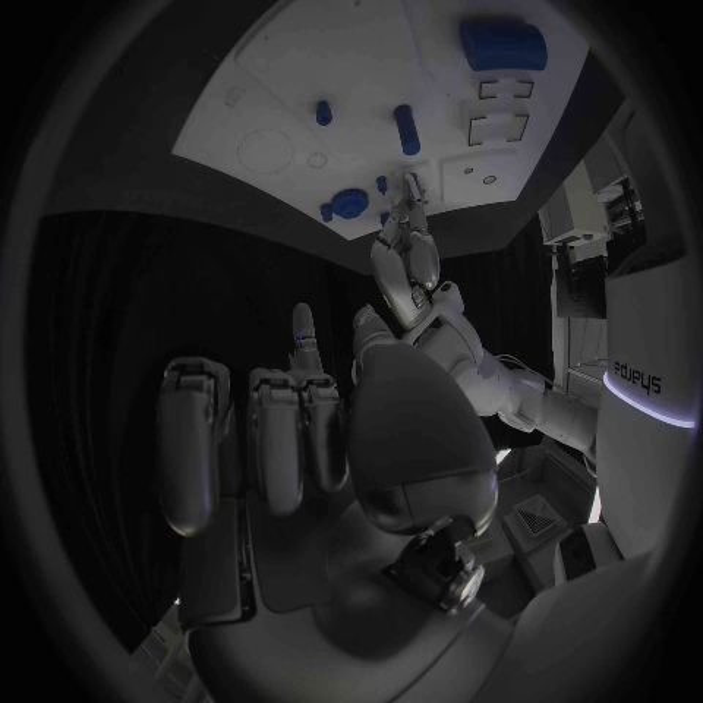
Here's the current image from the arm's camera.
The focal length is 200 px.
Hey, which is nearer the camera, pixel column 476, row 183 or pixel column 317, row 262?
pixel column 476, row 183
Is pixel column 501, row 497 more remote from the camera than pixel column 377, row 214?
yes
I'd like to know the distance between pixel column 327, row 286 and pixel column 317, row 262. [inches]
4.0 inches
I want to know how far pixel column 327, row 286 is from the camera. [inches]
33.7 inches
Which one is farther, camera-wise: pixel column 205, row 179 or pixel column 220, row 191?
pixel column 220, row 191
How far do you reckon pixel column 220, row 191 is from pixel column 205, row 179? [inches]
1.2 inches
